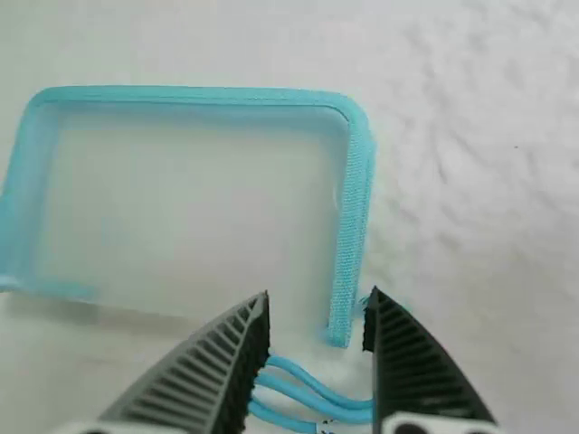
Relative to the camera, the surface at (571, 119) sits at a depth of 19.1 cm.
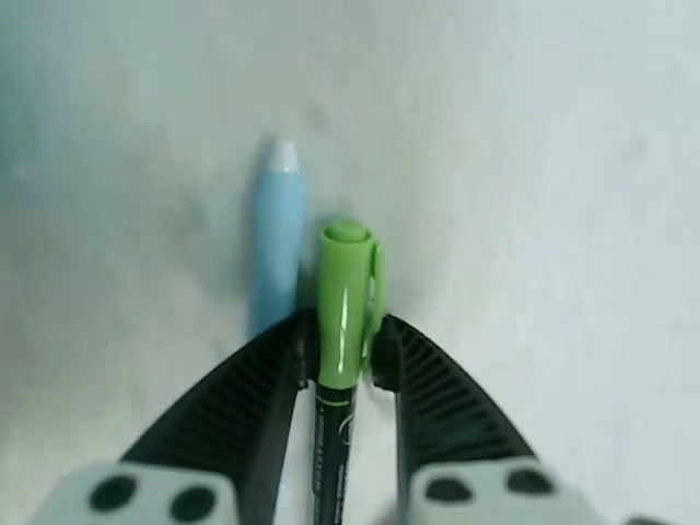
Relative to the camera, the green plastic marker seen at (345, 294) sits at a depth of 12.9 cm.
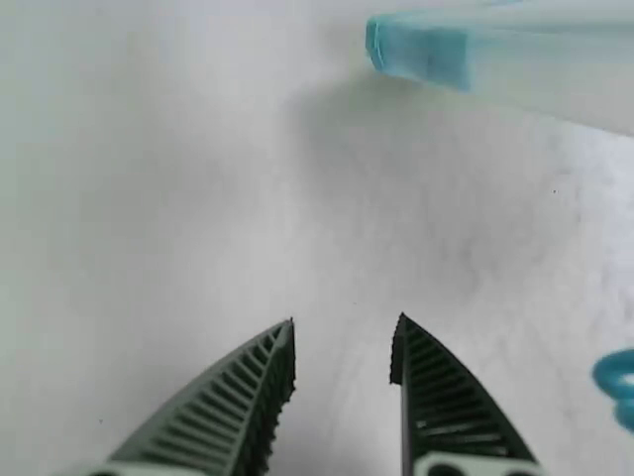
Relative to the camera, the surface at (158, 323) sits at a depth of 25.7 cm.
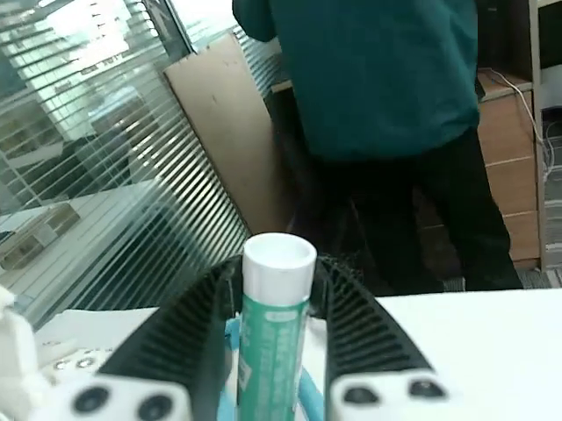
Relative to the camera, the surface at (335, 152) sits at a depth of 90.0 cm.
